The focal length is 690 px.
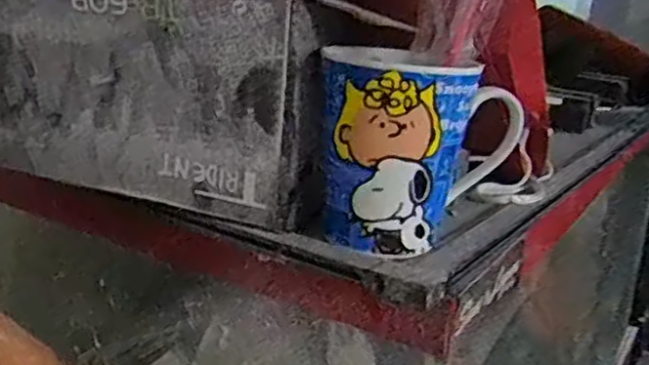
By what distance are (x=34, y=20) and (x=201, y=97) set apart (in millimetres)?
121

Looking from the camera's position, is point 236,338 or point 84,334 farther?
point 84,334

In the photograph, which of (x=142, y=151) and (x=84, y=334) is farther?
(x=84, y=334)

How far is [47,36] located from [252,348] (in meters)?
0.234

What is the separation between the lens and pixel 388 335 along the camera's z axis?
0.389 meters

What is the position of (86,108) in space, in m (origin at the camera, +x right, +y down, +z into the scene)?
(-0.147, -0.046, 0.426)

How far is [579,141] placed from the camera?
2.581 ft

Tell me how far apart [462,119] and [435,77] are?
3.6 centimetres

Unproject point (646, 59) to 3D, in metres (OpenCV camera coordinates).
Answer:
(0.434, -0.167, 0.928)

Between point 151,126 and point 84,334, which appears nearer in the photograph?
point 151,126

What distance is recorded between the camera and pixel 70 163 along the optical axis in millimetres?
442

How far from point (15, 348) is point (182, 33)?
0.190m

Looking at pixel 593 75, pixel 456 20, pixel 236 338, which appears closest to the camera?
pixel 456 20

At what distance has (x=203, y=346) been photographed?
0.475 m

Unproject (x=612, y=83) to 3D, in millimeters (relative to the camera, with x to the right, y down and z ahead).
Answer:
(428, -148, 1025)

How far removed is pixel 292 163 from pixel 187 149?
2.74 inches

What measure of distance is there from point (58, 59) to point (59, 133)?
4.8cm

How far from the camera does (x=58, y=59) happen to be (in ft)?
1.386

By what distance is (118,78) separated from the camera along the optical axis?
0.411 metres

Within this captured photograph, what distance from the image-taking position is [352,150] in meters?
0.360

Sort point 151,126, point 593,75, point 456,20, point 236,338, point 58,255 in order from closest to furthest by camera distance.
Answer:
point 456,20 → point 151,126 → point 236,338 → point 58,255 → point 593,75

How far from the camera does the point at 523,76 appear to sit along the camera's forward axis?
1.697ft

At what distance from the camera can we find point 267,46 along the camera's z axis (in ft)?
1.204
